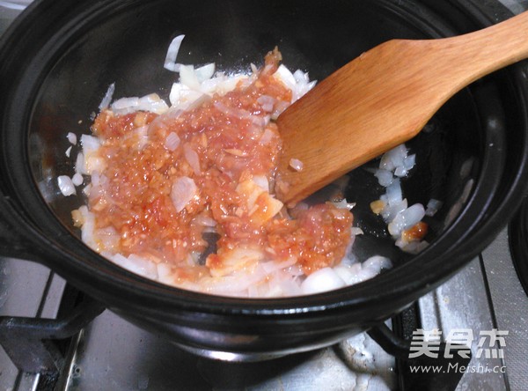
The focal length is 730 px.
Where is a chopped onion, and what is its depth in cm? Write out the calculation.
Pixel: (322, 281)
Endpoints: (301, 286), (341, 277)
Apparent span = √((341 − 301)² + (286 − 277)²) = 41 px
True span ≈ 1.9 cm
Distance = focal length × true span ÷ apparent span = 730 × 1.9 ÷ 41 = 33.8 cm
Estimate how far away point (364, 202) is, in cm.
38.1
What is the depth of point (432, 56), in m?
0.326
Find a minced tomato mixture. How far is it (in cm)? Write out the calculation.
Pixel: (210, 185)
Endpoints: (99, 156), (350, 222)
Apparent span = √((350 − 99)² + (222 − 156)²) = 260 px
True span ≈ 12.9 cm
Distance = focal length × true span ÷ apparent span = 730 × 12.9 ÷ 260 = 36.2 cm
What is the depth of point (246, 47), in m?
0.414
